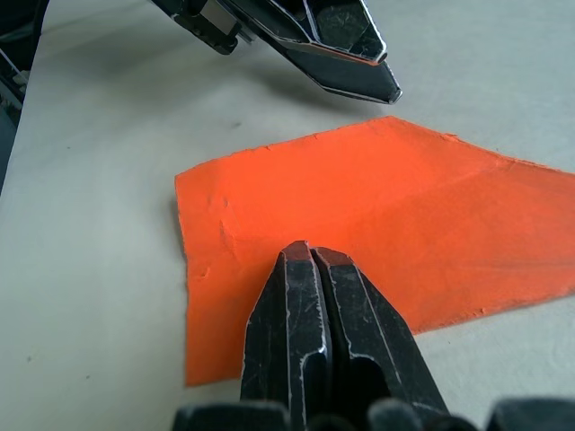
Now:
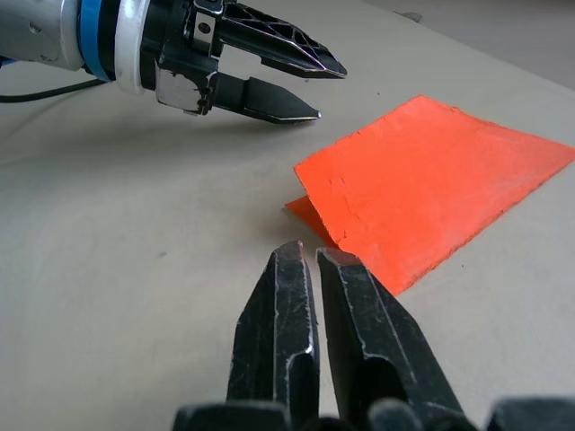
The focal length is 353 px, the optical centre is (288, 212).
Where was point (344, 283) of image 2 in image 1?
on the gripper
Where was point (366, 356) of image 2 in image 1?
on the gripper
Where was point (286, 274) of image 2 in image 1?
on the gripper
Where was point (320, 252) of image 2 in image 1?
on the gripper
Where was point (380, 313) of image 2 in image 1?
on the gripper
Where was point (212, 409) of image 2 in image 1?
on the gripper
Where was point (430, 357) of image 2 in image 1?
on the gripper
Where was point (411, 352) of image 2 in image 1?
on the gripper
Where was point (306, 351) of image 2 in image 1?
on the gripper
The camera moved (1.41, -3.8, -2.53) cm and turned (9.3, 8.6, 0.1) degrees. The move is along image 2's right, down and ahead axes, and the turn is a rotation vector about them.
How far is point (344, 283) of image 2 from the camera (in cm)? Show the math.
Same point in image 1: it moves with the camera, so can't triangulate
Depth ≈ 7.3 cm
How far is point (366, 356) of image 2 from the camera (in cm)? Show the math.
Same point in image 1: it moves with the camera, so can't triangulate
Depth ≈ 5.8 cm
